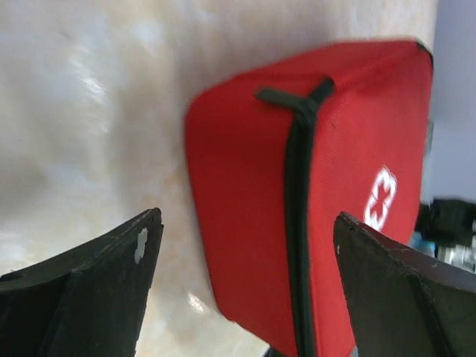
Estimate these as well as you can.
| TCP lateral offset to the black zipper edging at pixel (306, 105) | 3.0 cm to the right. |
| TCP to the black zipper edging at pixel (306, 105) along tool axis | 4.7 cm. |
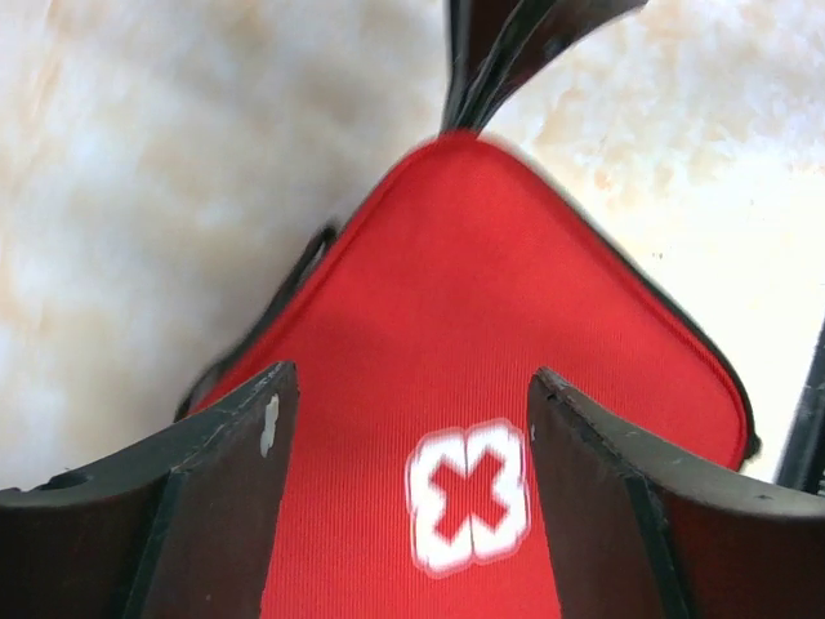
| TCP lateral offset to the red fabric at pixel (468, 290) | 2.6 cm to the right. |
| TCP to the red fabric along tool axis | 7.9 cm. |
